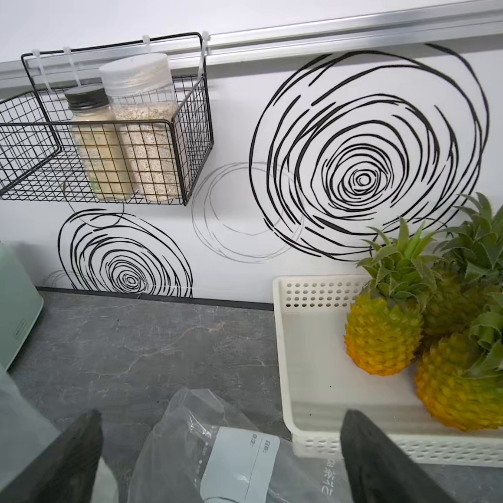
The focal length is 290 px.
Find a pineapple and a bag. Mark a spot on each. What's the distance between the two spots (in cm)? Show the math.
Pineapple: at (385, 313), depth ≈ 39.0 cm
Bag: at (214, 469), depth ≈ 33.3 cm
Gap across the image ≈ 27.7 cm
Depth gap = 39.0 − 33.3 = 5.7 cm
Straight-line distance = √(gap across the image² + depth gap²) = √(27.7² + 5.7²) = 28.3 cm
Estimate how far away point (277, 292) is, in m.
0.49
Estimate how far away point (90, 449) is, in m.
0.09
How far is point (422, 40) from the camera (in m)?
0.32
